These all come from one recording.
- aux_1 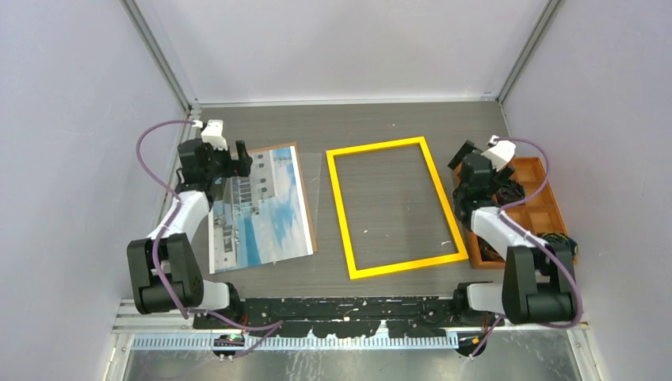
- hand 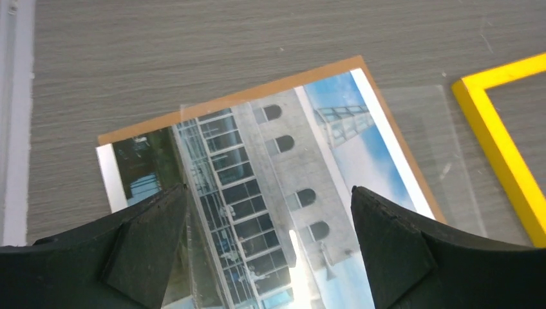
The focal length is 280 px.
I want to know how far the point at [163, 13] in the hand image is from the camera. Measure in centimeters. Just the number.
32.3
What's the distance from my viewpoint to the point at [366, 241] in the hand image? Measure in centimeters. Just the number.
12.6
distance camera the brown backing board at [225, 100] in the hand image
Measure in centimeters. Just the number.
29.8
